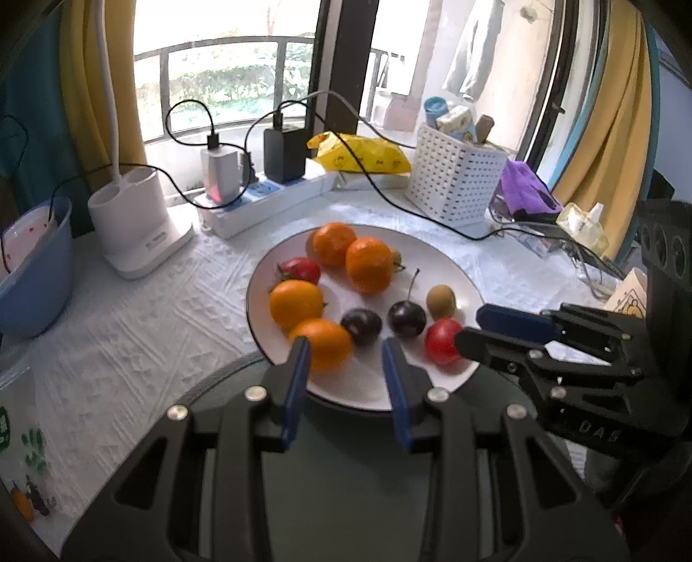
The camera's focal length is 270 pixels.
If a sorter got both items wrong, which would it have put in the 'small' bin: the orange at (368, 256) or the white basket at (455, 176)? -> the white basket
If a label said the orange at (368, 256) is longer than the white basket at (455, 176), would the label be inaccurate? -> yes
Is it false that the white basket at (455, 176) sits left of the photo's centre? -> yes
